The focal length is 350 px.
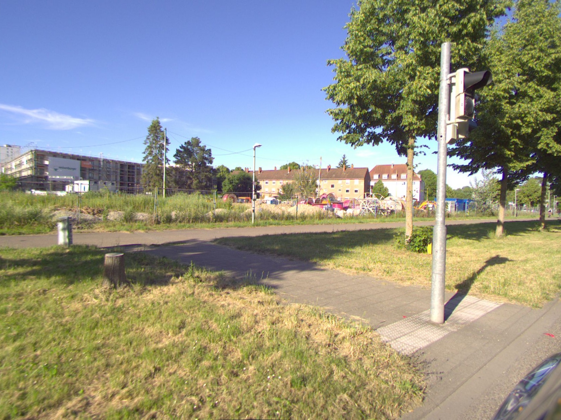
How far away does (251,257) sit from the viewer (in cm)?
893

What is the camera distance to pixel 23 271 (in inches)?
240

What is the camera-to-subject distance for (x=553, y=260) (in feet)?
31.9

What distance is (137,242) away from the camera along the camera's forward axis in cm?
1106

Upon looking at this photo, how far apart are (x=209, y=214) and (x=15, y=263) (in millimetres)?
12851

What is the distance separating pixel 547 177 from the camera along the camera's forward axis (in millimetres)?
26069

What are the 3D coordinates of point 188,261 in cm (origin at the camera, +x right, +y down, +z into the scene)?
(-215, 115, 793)

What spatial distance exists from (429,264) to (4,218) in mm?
15088

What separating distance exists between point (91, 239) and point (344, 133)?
366 inches

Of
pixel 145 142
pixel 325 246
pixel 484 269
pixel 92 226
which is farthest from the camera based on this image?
pixel 145 142

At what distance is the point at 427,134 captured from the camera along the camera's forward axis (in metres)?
12.3

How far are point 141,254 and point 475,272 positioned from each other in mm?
7423

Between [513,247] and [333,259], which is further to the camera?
[513,247]

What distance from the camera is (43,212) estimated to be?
13812 mm

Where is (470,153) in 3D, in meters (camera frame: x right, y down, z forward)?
(10.95, -3.14, 21.04)

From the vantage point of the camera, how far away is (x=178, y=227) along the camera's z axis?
16.4m

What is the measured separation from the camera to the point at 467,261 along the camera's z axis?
962cm

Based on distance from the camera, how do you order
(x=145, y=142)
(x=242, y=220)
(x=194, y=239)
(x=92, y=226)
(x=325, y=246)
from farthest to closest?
(x=145, y=142) → (x=242, y=220) → (x=92, y=226) → (x=194, y=239) → (x=325, y=246)

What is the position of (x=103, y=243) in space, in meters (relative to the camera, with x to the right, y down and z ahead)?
(-5.56, 1.02, 10.59)

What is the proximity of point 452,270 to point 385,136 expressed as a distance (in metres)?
6.11

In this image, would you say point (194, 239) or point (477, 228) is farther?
point (477, 228)

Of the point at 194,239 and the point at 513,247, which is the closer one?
the point at 194,239

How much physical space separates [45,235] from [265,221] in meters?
11.4
